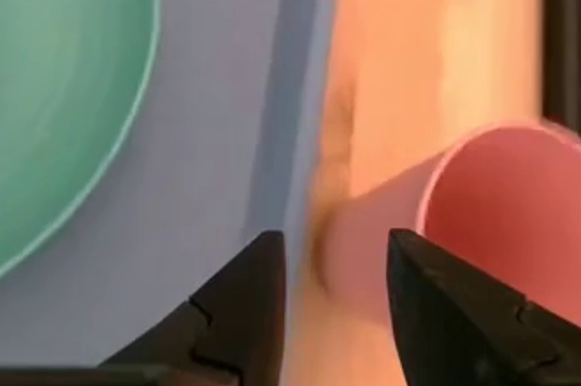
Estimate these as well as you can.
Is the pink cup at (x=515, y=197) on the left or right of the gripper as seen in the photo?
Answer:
Right, I think.
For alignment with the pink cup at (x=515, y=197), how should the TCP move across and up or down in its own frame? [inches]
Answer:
Move the gripper 2.9 inches to the right and 1.1 inches down.
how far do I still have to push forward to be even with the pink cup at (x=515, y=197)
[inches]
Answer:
Looks like 3.5 inches.
